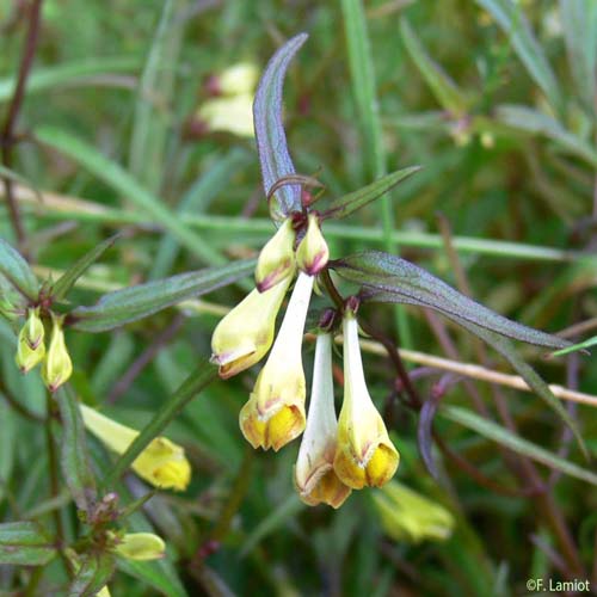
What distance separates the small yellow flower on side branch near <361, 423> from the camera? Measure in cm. 11.0 centimeters.
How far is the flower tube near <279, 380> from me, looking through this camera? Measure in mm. 108 millimeters.
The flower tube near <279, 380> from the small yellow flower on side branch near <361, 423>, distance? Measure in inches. 0.3 inches.
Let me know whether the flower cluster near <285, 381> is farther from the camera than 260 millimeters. Nope.
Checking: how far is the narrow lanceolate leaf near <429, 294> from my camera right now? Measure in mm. 111 millimeters.
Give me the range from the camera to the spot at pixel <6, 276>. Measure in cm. 12.1 centimeters.
